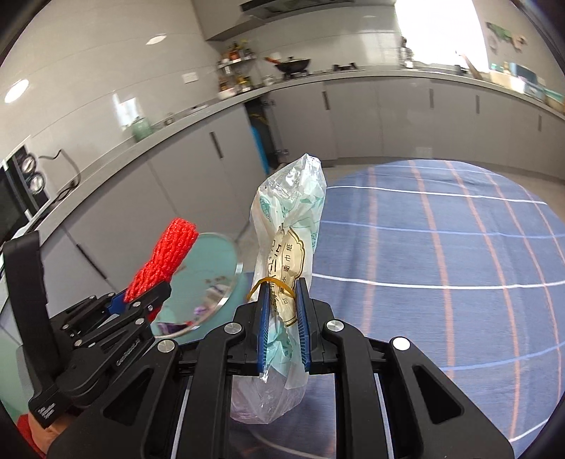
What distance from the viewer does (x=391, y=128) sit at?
4.471 feet

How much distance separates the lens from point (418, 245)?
238mm

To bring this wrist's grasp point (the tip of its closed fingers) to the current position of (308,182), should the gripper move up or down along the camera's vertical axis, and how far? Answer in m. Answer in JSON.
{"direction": "up", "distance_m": 0.069}

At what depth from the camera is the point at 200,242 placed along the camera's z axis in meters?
0.409

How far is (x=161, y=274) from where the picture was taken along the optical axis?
18.3 cm

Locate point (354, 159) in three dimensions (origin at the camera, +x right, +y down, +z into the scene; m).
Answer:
(0.620, -0.596, 1.661)

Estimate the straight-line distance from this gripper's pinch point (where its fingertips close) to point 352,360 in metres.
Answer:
0.075

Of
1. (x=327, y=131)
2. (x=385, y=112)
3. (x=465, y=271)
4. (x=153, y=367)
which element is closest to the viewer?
(x=153, y=367)

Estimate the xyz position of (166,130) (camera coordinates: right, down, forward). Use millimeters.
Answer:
(-436, -390, 693)

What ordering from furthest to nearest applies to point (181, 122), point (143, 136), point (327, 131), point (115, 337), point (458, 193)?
point (327, 131)
point (143, 136)
point (181, 122)
point (458, 193)
point (115, 337)

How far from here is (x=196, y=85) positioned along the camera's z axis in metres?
1.462

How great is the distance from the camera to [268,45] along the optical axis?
1.570 m

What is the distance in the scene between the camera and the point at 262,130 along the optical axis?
1.732 metres

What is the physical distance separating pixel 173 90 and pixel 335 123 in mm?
1284

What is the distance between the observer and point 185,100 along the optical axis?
1.395 meters

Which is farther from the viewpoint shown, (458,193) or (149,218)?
(149,218)

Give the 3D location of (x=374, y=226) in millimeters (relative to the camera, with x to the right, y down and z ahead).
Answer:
(131, -8, 281)

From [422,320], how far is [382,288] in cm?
5.8

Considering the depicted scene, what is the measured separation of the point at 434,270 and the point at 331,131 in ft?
5.257

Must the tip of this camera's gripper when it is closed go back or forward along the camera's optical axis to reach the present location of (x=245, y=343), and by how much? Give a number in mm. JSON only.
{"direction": "back", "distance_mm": 57}

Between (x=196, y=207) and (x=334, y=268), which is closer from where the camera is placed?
(x=334, y=268)

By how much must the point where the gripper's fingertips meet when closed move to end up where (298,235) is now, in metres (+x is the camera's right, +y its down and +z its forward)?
(0.010, -0.034, 0.001)

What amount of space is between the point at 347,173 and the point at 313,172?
1.607 meters

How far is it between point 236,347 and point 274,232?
7.2 centimetres

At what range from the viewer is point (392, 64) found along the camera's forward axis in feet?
4.448

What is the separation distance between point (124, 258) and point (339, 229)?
68.6cm

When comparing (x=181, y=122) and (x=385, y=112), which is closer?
(x=181, y=122)
